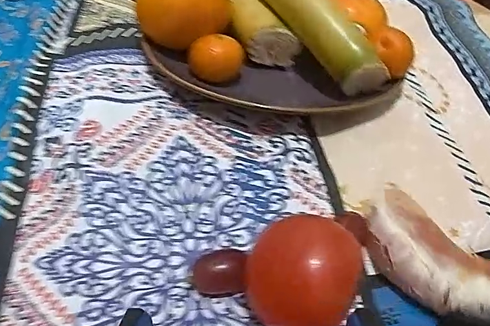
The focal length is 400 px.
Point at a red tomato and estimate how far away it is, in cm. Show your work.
Location: (306, 263)
Edge pixels: (250, 253), (355, 296)
Span in pixels = √((355 - 250)² + (296 - 253)²) = 113 px
Physical span ≈ 4.4 cm
Depth = focal length · physical span / span in pixels = 400 · 4.4 / 113 = 15.6 cm
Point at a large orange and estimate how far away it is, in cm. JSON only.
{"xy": [180, 4], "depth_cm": 22.1}
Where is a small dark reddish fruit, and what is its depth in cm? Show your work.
Location: (219, 272)
Edge pixels: (219, 250), (219, 296)
Span in pixels = 296 - 250 = 46 px
Physical span ≈ 2.0 cm
Depth = focal length · physical span / span in pixels = 400 · 2.0 / 46 = 17.4 cm
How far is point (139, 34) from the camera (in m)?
0.269
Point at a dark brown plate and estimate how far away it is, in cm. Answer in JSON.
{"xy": [302, 89], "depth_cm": 25.2}
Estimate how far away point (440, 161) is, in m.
0.237
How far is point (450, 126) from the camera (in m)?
0.264
